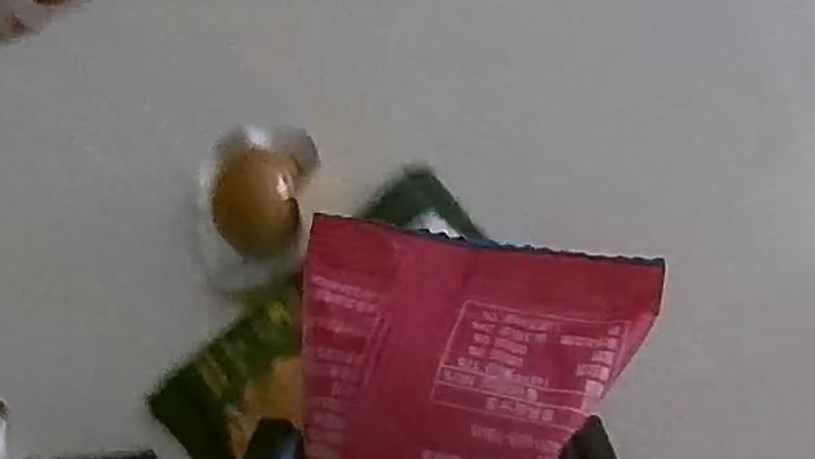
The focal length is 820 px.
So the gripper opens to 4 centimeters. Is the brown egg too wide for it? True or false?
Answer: False.
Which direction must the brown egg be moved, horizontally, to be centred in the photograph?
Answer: Right.
